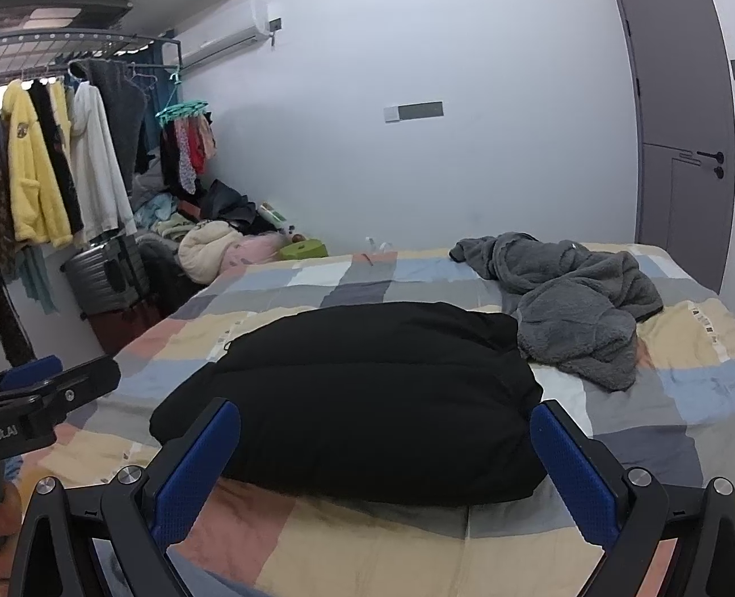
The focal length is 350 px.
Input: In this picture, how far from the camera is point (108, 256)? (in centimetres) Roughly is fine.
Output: 152
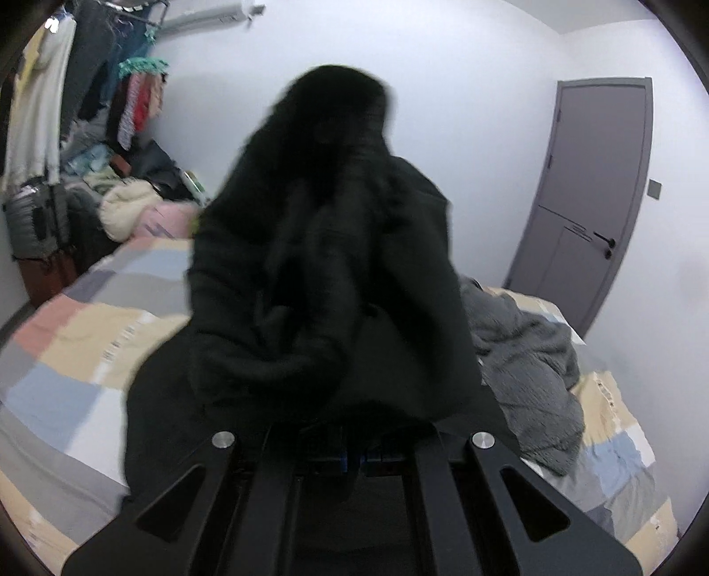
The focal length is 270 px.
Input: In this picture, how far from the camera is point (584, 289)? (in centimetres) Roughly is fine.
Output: 112
